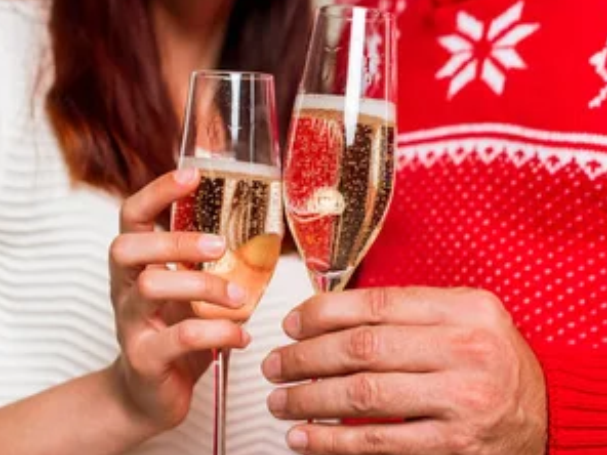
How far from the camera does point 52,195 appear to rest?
5.19 feet

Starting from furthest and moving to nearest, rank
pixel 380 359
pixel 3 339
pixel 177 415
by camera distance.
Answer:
1. pixel 3 339
2. pixel 177 415
3. pixel 380 359

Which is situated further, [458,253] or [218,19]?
[218,19]

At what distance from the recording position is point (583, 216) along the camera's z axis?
144 centimetres

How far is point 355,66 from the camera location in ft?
3.80

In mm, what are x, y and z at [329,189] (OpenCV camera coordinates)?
(21, -31, 1131)

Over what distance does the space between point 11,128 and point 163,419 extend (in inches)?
17.4

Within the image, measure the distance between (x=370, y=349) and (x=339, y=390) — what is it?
0.04 m

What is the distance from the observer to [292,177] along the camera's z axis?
1.15m

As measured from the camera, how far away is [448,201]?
1532 mm

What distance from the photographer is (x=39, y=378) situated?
1.57 metres

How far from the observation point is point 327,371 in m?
1.08

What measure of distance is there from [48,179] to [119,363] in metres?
0.34

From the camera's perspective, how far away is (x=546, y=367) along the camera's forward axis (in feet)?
3.81

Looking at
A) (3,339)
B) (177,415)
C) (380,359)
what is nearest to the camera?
(380,359)

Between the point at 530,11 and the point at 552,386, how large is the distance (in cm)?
54

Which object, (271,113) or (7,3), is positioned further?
(7,3)

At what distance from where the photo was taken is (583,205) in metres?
1.44

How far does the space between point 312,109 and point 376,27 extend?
9 centimetres

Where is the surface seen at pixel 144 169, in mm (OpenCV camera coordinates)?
(-182, -67, 1613)

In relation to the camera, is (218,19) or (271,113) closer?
(271,113)

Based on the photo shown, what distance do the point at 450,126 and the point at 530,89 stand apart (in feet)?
0.36

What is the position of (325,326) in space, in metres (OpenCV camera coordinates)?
(0.02, 0.08, 1.08)
